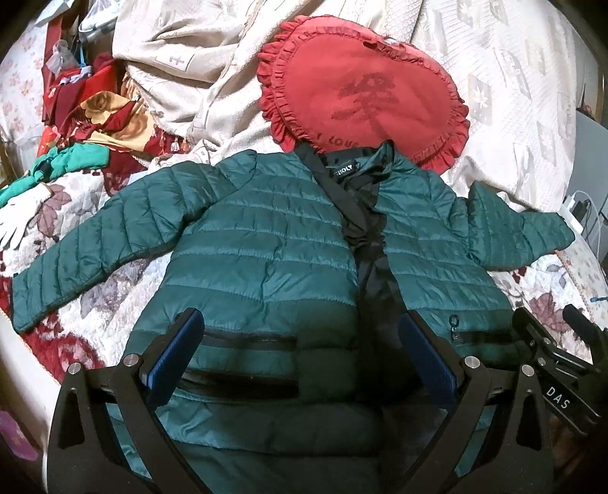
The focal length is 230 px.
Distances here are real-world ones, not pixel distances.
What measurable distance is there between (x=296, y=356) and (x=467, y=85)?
68.6cm

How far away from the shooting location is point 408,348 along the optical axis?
94 mm

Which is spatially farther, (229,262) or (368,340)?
(229,262)

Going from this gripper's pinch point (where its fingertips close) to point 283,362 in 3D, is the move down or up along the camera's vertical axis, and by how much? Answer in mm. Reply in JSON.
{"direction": "down", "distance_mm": 50}

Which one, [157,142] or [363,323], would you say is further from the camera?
[157,142]

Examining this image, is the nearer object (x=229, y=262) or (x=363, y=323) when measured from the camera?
(x=363, y=323)

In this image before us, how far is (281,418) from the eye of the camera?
4.58 inches

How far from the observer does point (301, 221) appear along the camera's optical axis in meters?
0.312

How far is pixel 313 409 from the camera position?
0.400 feet

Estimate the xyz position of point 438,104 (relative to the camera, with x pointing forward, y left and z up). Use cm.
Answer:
(33.2, -26.5, 28.0)

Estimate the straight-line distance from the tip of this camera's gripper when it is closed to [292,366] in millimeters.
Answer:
59

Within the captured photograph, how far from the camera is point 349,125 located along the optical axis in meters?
0.368

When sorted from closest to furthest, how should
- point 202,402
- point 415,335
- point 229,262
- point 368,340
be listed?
point 415,335 < point 202,402 < point 368,340 < point 229,262

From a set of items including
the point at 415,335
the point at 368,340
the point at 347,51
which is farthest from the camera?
the point at 347,51

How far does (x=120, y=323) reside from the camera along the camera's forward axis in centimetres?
19.0

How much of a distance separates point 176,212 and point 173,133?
33.4cm

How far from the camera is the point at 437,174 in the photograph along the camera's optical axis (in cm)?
40.3

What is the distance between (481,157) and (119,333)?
0.715 metres

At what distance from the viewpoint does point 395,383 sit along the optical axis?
149mm

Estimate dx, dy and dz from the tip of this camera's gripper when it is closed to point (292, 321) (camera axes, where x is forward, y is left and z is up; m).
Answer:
(0.062, 0.007, -0.027)

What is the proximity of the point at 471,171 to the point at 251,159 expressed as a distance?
1.557ft

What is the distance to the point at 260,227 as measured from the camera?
284mm

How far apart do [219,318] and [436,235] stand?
33.1 cm

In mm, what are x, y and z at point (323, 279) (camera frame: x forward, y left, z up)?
(230, -22, -30)

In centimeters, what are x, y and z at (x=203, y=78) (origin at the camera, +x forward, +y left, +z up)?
(41.9, 23.6, 41.2)

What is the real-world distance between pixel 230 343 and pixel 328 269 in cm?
12.4

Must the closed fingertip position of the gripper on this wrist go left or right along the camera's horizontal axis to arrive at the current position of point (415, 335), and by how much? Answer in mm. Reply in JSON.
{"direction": "right", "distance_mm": 50}
